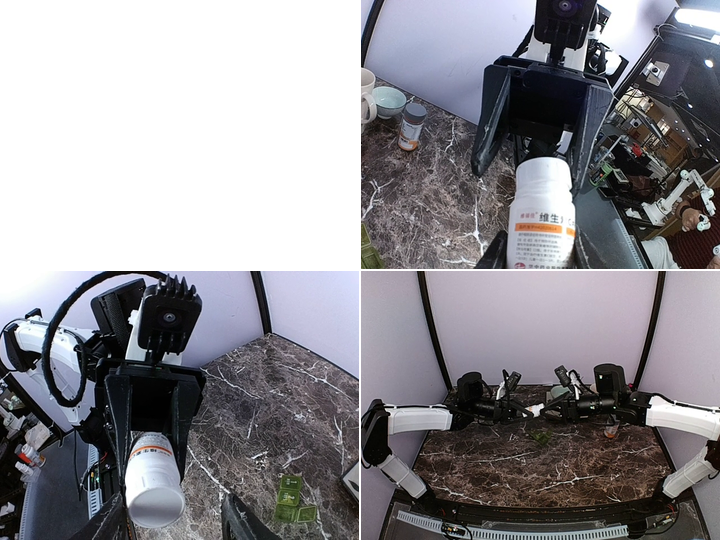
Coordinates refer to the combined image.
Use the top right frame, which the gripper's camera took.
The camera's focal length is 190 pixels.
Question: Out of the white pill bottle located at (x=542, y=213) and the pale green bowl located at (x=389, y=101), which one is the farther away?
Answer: pale green bowl

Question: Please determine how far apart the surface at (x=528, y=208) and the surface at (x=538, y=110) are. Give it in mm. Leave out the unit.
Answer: 104

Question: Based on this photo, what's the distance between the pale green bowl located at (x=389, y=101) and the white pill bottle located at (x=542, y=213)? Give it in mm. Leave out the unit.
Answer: 562

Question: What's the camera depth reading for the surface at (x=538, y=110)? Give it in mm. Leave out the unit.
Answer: 168

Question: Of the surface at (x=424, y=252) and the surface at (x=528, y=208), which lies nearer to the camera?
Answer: surface at (x=528, y=208)

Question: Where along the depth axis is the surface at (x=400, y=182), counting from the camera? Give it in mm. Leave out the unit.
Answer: 324

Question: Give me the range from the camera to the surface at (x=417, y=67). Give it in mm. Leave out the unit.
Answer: 592

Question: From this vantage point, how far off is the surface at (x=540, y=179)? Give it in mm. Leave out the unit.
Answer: 88

